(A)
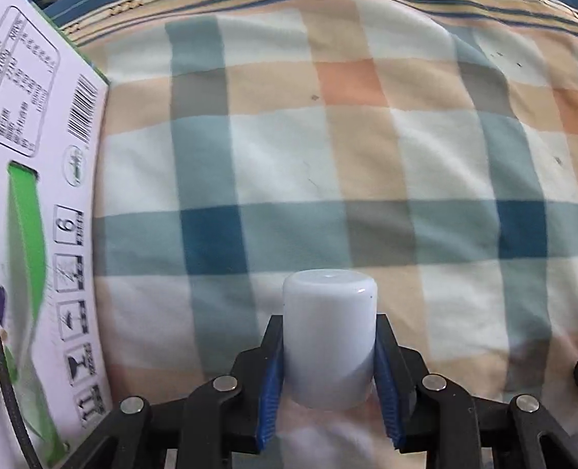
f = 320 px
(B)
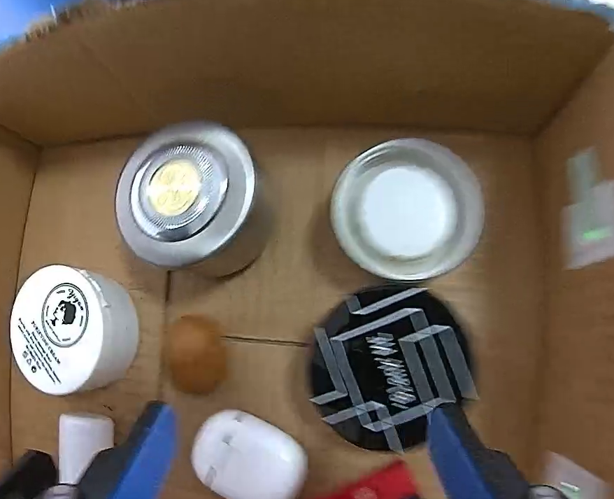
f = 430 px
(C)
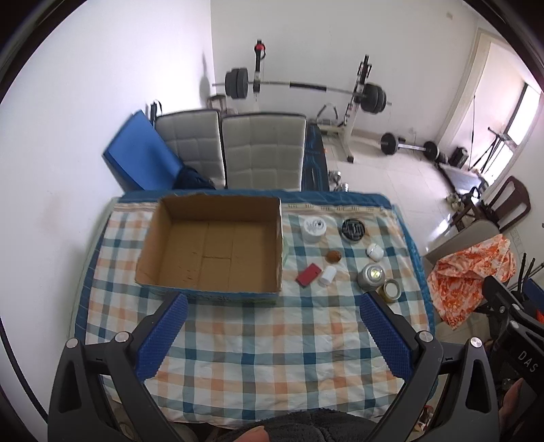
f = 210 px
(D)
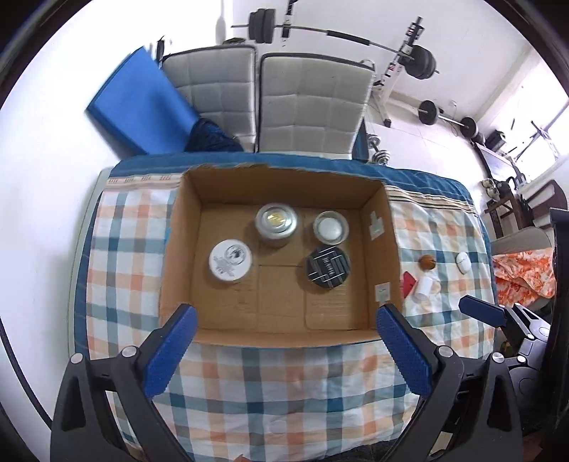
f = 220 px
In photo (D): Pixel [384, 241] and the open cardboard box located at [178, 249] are 13.0 inches apart.
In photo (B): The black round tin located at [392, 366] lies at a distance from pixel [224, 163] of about 4.2 inches.
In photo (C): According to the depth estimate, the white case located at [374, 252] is 22.5 inches from the camera.
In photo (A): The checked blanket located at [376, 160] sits 5.1 inches from the camera.
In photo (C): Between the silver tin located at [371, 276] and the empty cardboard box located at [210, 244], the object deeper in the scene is the empty cardboard box.
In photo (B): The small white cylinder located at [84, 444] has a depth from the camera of 7.2 inches.
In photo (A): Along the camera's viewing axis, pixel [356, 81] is 5.2 inches out.
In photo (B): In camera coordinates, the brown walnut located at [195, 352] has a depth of 7.7 inches.
